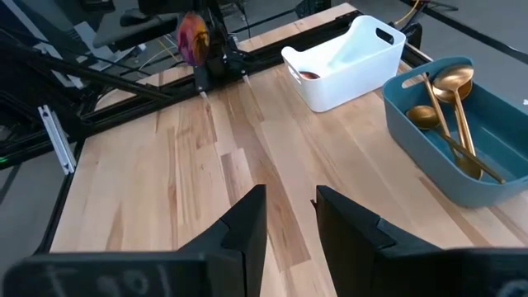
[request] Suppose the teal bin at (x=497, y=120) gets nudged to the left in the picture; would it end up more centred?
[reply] yes
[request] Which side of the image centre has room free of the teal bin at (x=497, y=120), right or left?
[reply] left
